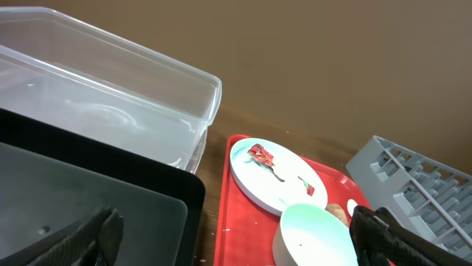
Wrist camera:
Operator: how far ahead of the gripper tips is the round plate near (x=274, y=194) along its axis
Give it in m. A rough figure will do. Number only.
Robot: 0.23
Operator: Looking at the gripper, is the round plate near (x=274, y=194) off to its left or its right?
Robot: right
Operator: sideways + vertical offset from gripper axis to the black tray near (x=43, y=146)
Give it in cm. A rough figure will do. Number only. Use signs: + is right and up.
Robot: (-22, -6)
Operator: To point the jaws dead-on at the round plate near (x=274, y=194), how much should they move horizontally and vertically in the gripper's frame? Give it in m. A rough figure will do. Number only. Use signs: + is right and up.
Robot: (0.06, -0.18)
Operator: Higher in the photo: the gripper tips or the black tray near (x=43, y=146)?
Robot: the black tray near (x=43, y=146)
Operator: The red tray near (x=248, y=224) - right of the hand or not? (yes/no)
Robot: yes
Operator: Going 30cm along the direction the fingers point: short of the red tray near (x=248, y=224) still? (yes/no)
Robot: no
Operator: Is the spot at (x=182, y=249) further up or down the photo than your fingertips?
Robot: down
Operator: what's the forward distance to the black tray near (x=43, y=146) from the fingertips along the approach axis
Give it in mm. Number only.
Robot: 169
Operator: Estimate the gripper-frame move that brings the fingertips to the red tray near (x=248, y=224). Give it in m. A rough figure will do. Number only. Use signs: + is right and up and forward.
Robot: (0.02, -0.18, 0.16)
